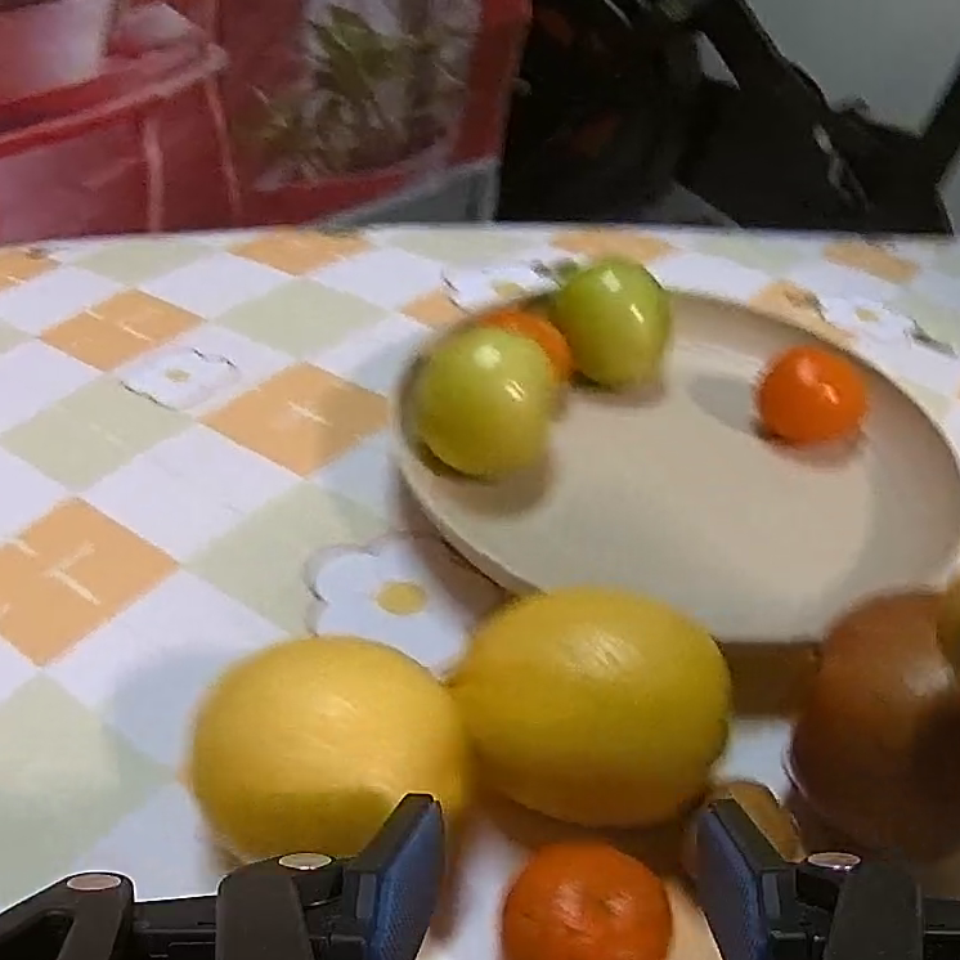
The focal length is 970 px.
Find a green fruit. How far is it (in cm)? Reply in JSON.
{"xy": [609, 305], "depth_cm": 34.4}
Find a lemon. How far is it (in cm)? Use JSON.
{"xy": [595, 700], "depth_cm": 20.5}
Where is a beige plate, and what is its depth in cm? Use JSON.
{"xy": [659, 492], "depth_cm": 32.6}
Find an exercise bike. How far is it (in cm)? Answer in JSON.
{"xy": [617, 120], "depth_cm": 128.1}
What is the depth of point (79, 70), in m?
0.703
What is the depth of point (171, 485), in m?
0.302
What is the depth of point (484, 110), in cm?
122.4
